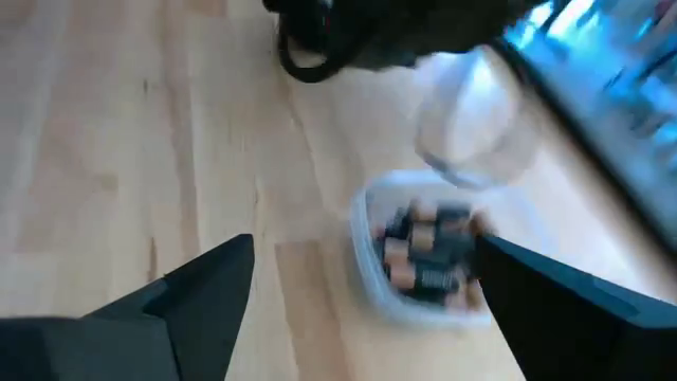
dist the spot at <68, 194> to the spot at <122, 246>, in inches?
~1.8 inches
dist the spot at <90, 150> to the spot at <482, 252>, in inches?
~9.1 inches
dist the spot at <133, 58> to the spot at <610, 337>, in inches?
~12.7 inches
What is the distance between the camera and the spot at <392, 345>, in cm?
~21.1 centimeters
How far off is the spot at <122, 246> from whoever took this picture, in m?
~0.188 meters
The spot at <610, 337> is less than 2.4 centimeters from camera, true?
No
